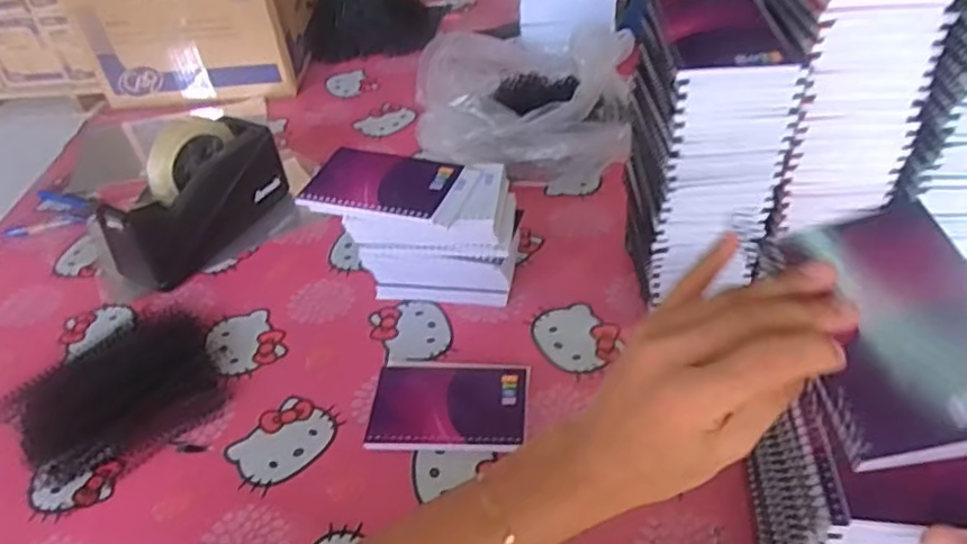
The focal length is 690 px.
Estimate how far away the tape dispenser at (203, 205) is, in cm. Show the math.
Edge pixels: (103, 271), (274, 142)
True size ≈ 22.8 cm
Size in pixels = √((274 − 103)² + (271 − 142)²) = 214 px
Distance from the camera = focal length × true size / size in pixels = 690 × 22.8 / 214 = 73.5 cm
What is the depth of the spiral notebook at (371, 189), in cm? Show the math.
Edge pixels: (296, 201), (466, 169)
True size ≈ 15.0 cm
Size in pixels = √((466 − 296)² + (201 − 169)²) = 173 px
Distance from the camera = focal length × true size / size in pixels = 690 × 15.0 / 173 = 59.8 cm
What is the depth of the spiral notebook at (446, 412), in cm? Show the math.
Edge pixels: (371, 406), (526, 408)
True size ≈ 13.0 cm
Size in pixels = √((526 − 371)² + (408 − 406)²) = 155 px
Distance from the camera = focal length × true size / size in pixels = 690 × 13.0 / 155 = 57.9 cm
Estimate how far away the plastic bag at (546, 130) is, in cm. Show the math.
Edge pixels: (417, 101), (630, 101)
True size ≈ 25.9 cm
Size in pixels = 630 − 417 = 213 px
Distance from the camera = focal length × true size / size in pixels = 690 × 25.9 / 213 = 83.9 cm
